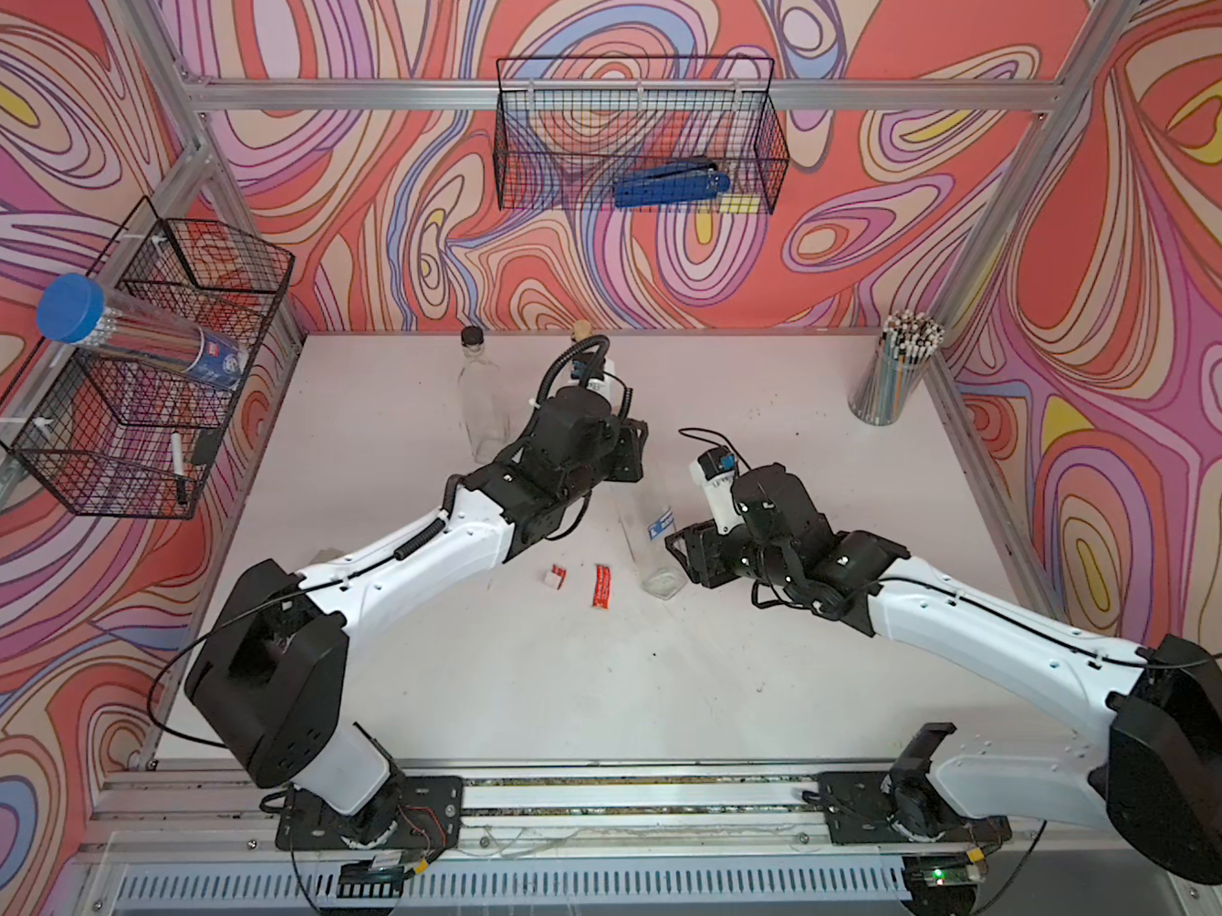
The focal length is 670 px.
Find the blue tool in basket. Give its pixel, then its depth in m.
(673, 183), 0.829 m
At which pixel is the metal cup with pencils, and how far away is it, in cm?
(909, 338), 96.8 cm
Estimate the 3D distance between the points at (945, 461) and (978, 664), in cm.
62.3
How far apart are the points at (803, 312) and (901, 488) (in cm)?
37.5
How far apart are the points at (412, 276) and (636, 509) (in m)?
0.61
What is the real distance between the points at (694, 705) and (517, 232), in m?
0.75
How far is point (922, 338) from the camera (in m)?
0.96
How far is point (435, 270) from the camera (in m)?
1.16
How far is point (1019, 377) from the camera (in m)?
1.03
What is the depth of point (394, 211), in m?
1.07
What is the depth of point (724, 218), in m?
1.09
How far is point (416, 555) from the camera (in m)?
0.51
